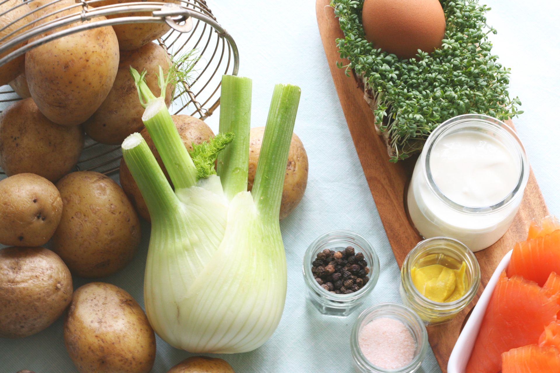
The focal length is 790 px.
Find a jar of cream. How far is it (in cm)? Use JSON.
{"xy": [468, 181], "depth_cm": 47.7}
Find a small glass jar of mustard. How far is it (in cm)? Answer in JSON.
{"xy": [439, 279], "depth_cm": 49.6}
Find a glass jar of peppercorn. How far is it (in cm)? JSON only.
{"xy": [340, 272], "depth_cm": 51.0}
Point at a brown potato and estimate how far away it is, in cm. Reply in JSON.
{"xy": [72, 71], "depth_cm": 44.7}
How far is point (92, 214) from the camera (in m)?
0.482
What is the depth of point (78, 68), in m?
0.448
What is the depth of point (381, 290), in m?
0.525
